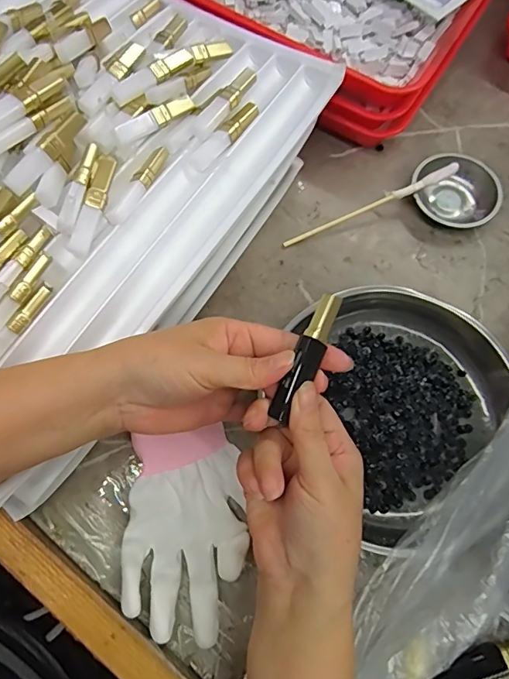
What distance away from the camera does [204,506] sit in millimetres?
342

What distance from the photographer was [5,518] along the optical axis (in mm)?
320

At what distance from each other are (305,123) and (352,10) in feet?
0.51

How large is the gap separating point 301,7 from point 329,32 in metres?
0.04

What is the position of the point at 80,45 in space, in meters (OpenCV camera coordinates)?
(-0.145, -0.243, 0.369)

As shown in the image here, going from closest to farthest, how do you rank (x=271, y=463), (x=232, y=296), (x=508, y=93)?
(x=271, y=463) < (x=232, y=296) < (x=508, y=93)

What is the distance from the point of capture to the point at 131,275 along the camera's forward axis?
32.8 cm

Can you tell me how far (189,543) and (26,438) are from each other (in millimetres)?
148

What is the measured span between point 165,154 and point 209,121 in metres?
0.04

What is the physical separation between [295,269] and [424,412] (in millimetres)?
166

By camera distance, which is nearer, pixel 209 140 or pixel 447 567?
pixel 447 567

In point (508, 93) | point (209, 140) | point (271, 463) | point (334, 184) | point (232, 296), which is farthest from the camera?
point (508, 93)

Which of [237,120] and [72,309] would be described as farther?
[237,120]

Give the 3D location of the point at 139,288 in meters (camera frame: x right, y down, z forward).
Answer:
(-0.084, -0.037, 0.328)

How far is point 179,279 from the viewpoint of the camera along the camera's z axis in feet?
1.09

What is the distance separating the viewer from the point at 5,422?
0.25 m

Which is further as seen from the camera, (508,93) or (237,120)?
(508,93)

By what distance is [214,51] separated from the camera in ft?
1.30

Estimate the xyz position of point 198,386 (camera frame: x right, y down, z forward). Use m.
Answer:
(-0.032, 0.027, 0.256)

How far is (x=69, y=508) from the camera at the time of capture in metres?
0.35

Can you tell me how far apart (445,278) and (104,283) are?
305 mm

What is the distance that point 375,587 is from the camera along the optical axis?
1.027 feet

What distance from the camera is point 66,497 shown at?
0.35m
